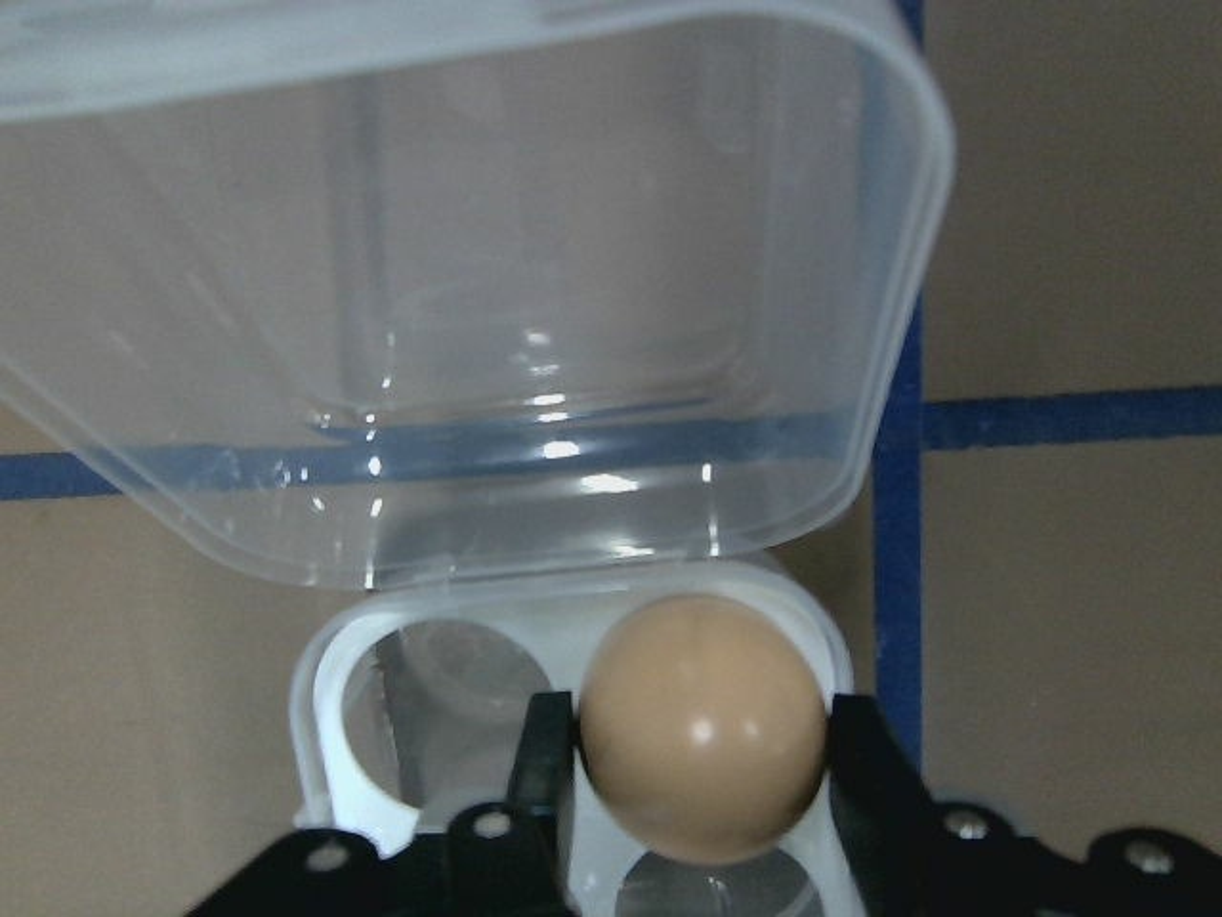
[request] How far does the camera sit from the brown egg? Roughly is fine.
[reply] Estimated at 13 cm.
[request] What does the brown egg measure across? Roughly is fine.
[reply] I'd say 4 cm.
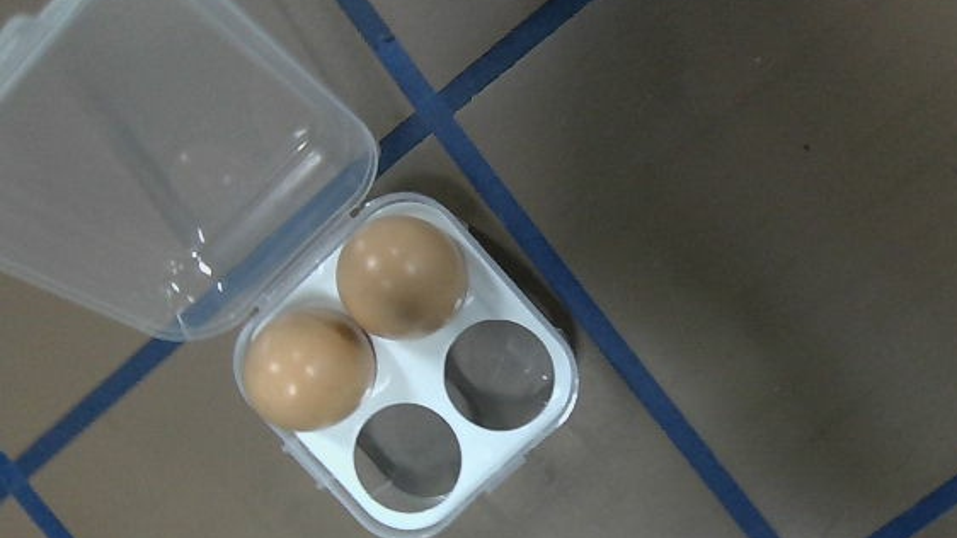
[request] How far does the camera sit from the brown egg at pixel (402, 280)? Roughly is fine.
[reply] Estimated at 25 cm.
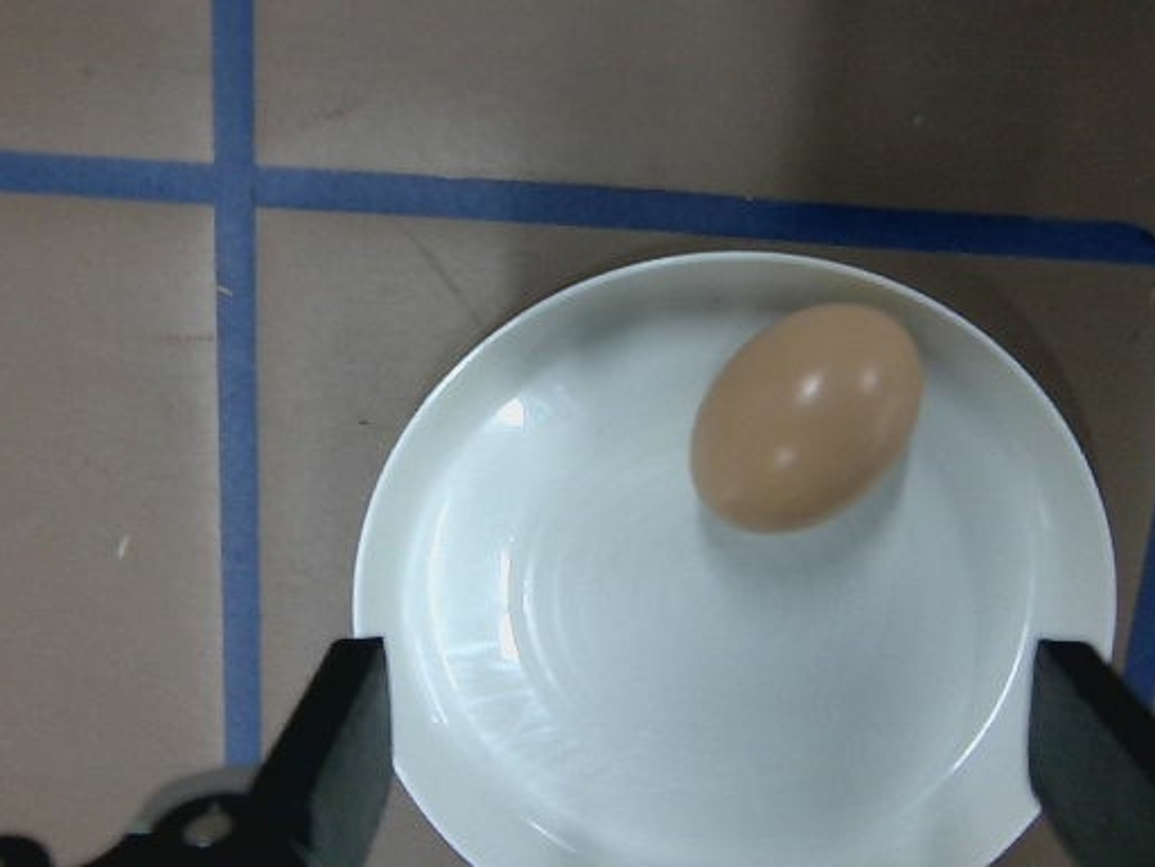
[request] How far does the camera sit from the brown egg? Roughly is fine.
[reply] Estimated at 23 cm.
